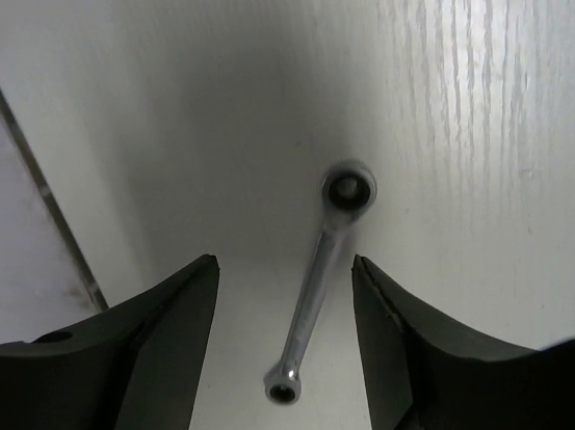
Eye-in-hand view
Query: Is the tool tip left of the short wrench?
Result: yes
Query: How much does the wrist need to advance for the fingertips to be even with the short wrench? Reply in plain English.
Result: The forward offset of the short wrench from the gripper's fingertips along the gripper's axis is 1.4 cm.
